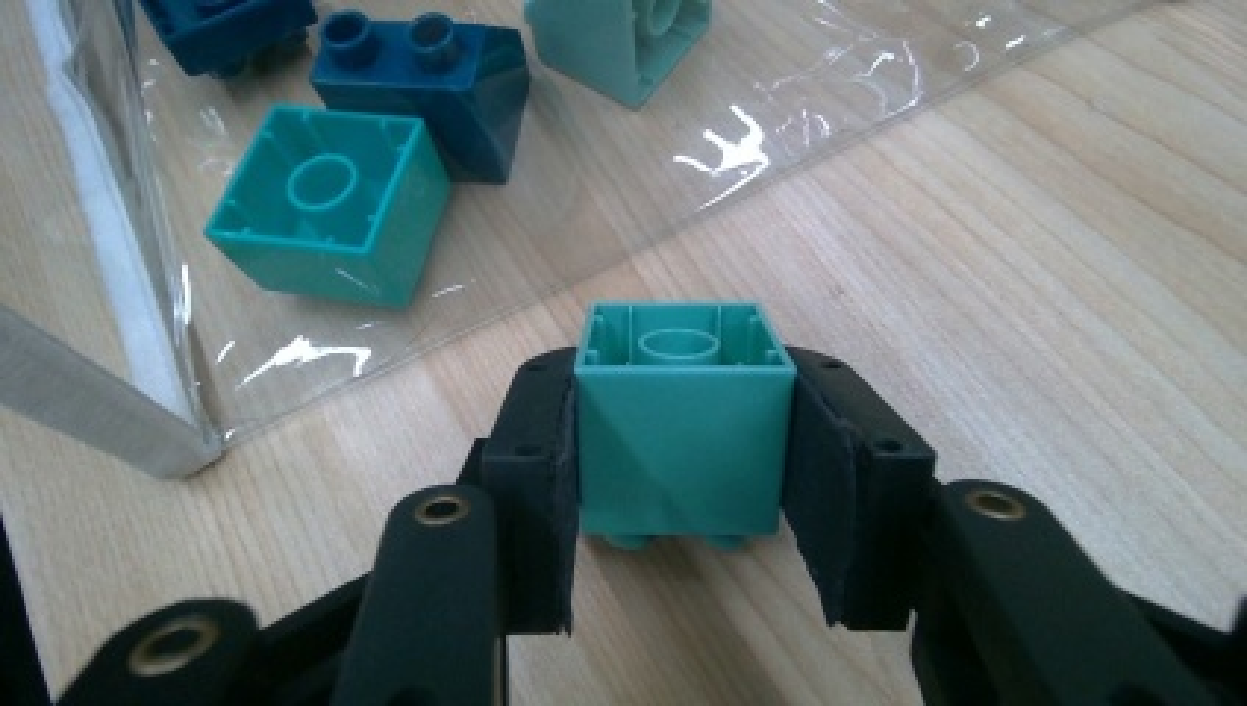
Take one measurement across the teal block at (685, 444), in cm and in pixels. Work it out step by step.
Actual span: about 3.4 cm
Endpoints: (685, 304), (685, 533)
Span in pixels = 533 - 304 = 229 px
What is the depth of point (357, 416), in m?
0.124
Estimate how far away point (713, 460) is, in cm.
8.5
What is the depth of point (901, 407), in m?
0.118
